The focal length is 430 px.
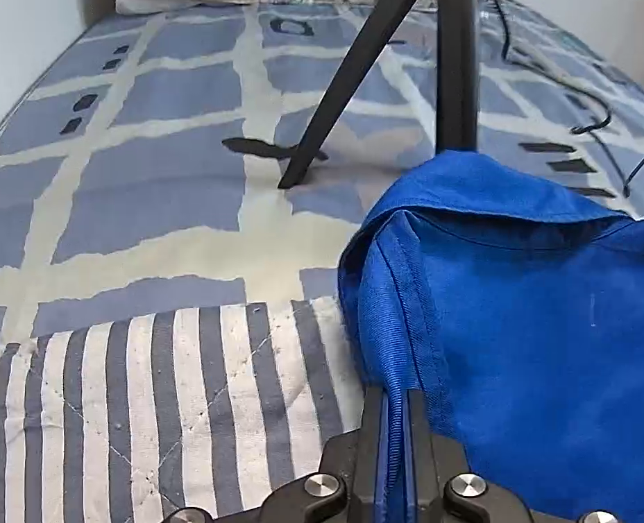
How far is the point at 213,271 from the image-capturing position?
218mm

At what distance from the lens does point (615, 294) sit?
7.25 inches

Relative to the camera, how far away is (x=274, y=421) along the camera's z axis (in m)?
0.163

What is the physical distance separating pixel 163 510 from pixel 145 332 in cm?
8.1

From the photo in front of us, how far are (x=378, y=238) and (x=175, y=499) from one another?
0.127 metres

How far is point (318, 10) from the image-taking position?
0.594m

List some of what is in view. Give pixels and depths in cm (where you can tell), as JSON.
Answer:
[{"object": "striped quilt", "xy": [63, 429], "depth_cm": 15.0}, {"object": "ring-light tripod", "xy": [445, 42]}, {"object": "blue checked bedspread", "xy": [148, 186], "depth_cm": 27.8}, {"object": "blue jacket", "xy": [570, 355], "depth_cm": 16.8}]

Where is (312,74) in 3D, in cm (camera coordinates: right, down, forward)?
(-1.5, -18.9, 40.4)

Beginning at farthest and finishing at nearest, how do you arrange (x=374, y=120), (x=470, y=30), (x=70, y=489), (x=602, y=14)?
(x=602, y=14), (x=374, y=120), (x=470, y=30), (x=70, y=489)

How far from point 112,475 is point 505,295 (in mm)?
185

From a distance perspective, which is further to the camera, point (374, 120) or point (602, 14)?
point (602, 14)

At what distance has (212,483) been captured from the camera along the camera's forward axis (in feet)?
0.472

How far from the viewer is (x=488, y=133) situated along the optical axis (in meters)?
0.360

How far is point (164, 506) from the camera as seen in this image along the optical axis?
135 millimetres

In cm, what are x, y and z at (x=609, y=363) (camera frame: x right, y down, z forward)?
(13.6, 4.8, 16.6)

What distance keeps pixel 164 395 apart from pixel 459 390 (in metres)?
0.122

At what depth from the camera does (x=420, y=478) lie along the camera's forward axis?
76 mm

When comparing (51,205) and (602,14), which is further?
(602,14)
